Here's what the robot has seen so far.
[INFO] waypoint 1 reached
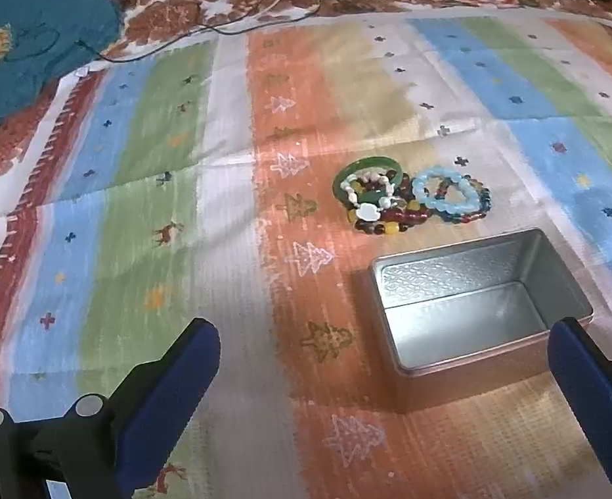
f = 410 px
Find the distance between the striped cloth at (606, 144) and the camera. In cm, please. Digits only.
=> 42.0
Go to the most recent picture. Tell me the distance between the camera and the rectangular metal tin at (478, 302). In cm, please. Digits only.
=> 31.1
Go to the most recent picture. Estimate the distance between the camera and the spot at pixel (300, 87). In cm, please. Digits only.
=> 55.2
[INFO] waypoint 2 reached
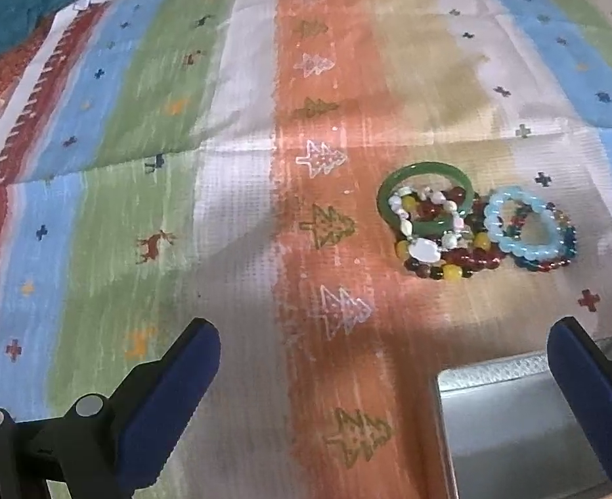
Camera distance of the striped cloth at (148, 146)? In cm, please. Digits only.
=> 35.6
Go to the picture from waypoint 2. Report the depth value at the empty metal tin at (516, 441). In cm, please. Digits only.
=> 21.0
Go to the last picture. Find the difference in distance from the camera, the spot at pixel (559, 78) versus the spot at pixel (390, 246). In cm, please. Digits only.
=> 7.4
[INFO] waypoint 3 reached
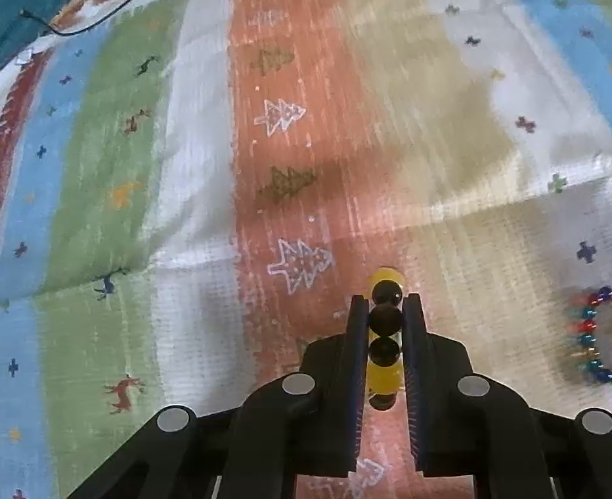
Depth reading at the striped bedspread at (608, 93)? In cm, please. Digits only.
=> 27.0
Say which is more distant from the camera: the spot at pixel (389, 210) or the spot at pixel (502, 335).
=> spot at pixel (389, 210)
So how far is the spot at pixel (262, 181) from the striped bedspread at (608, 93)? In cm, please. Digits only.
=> 31.7
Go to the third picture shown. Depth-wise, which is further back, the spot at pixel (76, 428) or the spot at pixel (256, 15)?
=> spot at pixel (256, 15)
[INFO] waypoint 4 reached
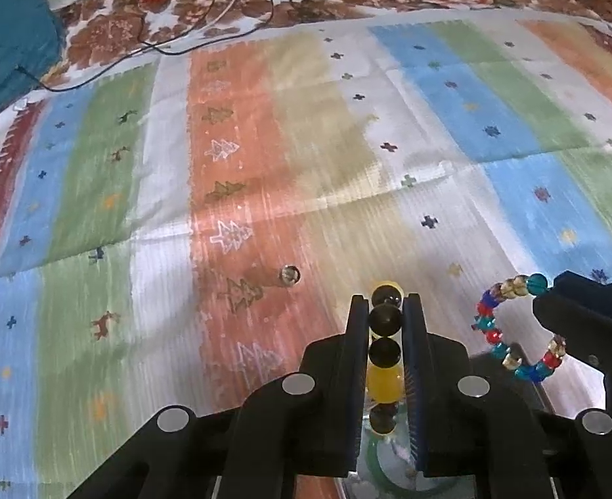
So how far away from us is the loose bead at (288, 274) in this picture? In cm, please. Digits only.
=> 36.5
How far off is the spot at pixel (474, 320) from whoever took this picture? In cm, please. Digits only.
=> 32.2
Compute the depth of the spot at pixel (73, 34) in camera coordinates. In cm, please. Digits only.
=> 70.0
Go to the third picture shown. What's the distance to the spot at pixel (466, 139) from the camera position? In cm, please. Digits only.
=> 27.7
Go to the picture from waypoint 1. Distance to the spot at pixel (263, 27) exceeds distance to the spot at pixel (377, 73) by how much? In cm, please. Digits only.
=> 14.4
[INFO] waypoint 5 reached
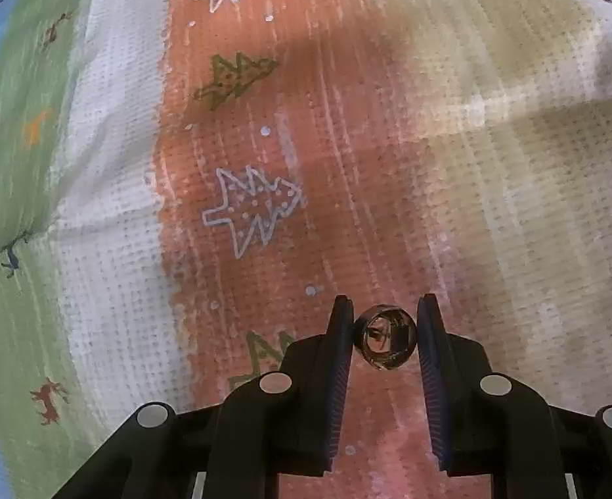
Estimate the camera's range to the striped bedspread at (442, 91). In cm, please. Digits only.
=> 14.8
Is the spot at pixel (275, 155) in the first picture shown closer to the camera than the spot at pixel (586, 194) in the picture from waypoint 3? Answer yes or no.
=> no
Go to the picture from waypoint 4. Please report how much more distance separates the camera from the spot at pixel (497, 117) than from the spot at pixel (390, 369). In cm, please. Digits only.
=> 35.7
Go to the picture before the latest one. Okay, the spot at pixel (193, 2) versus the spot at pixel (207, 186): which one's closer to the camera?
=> spot at pixel (207, 186)
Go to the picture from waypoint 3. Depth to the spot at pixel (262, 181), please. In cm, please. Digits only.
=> 29.6
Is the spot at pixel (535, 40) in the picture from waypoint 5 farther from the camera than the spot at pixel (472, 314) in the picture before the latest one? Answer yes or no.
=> no
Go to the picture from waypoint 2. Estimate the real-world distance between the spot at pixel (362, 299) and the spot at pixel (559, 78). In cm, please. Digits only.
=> 35.0
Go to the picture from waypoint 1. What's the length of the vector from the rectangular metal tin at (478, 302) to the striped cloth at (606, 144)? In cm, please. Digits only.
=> 33.7
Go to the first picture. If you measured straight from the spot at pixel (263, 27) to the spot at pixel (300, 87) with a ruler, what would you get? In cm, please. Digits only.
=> 26.3
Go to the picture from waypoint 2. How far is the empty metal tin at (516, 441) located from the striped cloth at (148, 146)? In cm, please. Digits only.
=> 38.4
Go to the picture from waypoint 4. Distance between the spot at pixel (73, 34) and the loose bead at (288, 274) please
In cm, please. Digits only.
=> 78.0
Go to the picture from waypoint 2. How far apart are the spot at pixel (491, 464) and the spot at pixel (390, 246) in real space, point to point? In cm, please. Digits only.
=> 16.9
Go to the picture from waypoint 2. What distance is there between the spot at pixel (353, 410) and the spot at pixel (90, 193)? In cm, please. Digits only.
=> 28.9
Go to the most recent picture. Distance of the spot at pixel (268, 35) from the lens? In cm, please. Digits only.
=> 17.3
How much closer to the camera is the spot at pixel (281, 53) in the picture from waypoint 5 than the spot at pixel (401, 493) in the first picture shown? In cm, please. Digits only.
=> 5.2
